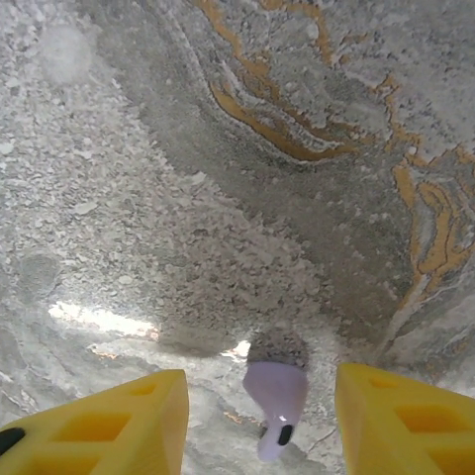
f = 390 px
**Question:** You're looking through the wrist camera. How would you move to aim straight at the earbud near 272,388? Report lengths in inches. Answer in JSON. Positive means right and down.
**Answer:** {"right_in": 0.1, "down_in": 0.2}

